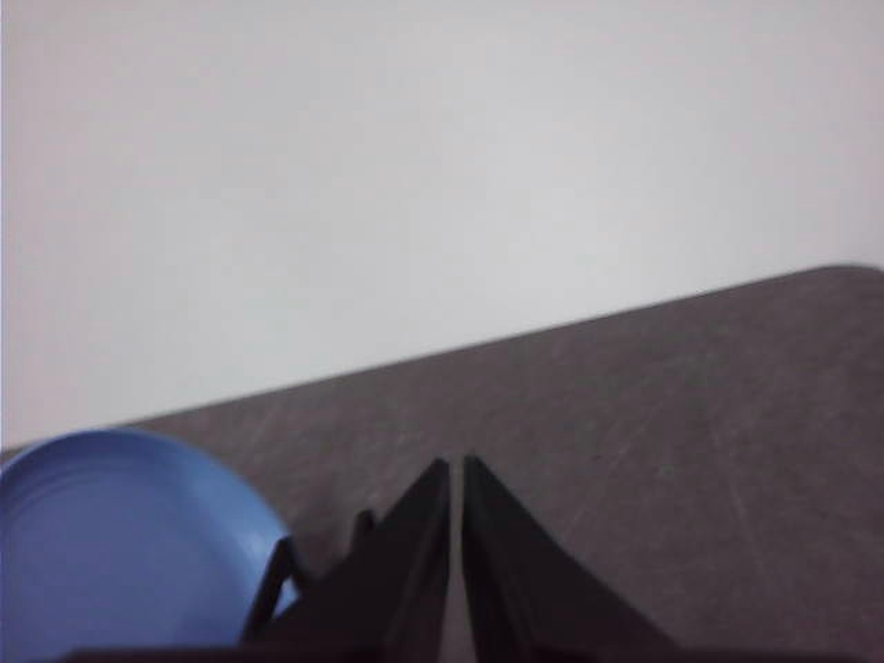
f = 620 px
> side-to-side offset of the blue plate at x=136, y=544 from fingertips
left 0.185 metres
> How far in the gripper's pointing direction does the blue plate lie beyond the fingertips?
0.191 metres
